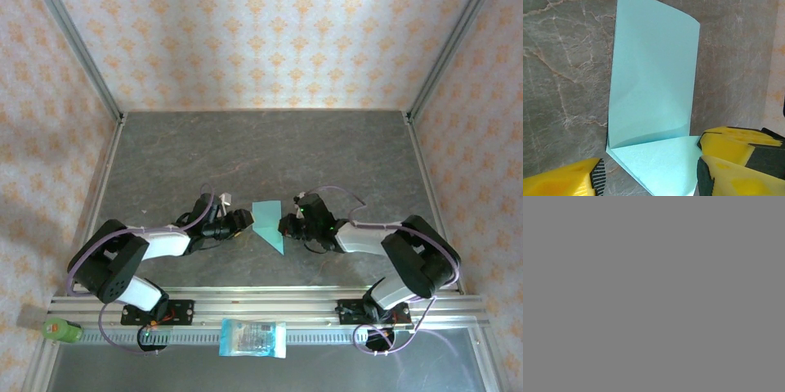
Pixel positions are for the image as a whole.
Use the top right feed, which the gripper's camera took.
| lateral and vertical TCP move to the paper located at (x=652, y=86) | Right 0.1 inches, then up 0.4 inches. |
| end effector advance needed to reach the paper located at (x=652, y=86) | 2.7 inches. |
